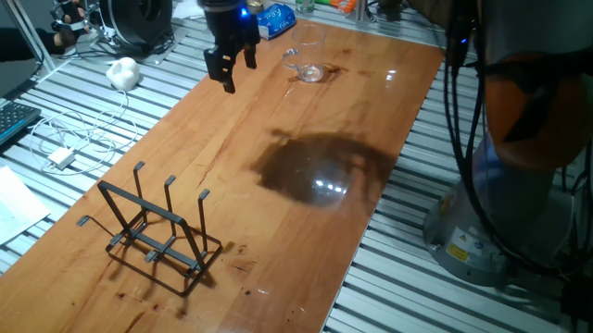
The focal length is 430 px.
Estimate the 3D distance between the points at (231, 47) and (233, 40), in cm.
1.3
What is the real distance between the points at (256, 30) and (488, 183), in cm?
49.7
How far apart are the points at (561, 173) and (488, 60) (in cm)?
15.9
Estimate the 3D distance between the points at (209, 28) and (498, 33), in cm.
46.2
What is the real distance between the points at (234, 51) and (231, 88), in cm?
7.3
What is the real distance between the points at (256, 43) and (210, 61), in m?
0.130
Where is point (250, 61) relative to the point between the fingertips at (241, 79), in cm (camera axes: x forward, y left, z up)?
0.8, -1.7, 3.7
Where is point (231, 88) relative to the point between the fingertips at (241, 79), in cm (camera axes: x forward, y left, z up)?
-3.6, 1.5, -2.5
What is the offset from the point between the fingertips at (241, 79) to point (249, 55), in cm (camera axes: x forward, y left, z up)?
-0.2, -1.7, 4.5
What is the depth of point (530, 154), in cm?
50.1
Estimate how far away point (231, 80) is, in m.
0.789
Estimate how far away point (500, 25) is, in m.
0.477
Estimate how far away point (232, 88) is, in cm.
80.4
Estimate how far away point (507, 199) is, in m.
0.652
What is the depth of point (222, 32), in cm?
72.4
